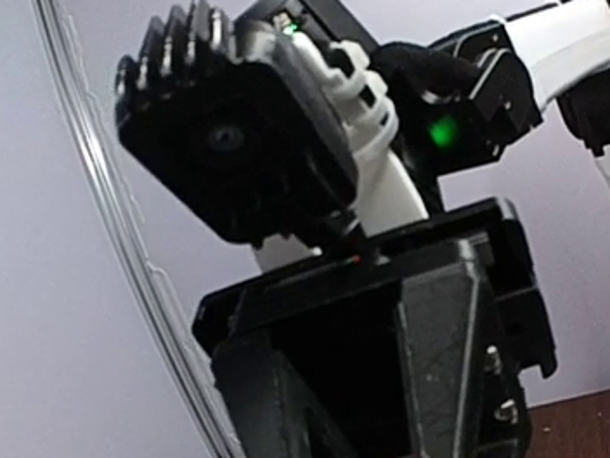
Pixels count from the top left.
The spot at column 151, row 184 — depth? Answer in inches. 38 in.
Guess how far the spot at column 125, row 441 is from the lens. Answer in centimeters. 84 cm.
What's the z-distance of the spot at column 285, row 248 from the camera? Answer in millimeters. 168 mm.
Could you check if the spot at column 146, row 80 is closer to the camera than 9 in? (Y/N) Y.
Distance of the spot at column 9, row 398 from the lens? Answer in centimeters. 69 cm.
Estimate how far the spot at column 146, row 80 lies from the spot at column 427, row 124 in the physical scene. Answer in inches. 6 in.
